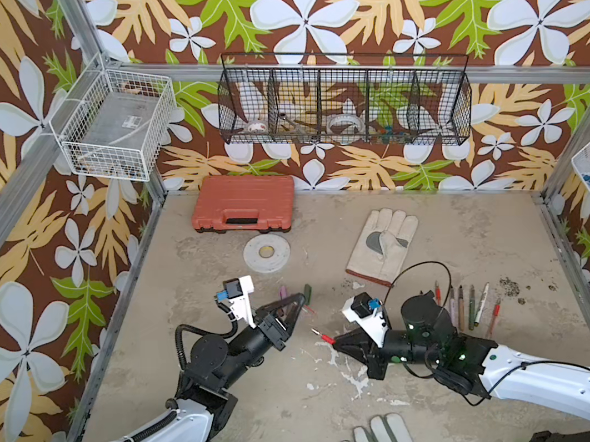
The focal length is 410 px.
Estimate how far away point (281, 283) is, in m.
1.030
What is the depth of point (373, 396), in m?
0.860
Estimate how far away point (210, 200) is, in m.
1.157
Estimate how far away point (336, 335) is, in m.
0.758
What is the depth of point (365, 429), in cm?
80.9
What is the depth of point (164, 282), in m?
1.032
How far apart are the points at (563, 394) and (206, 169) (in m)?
1.035
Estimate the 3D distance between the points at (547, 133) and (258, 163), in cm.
81.2
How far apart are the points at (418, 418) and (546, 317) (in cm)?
40.7
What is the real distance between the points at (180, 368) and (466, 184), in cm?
97.0
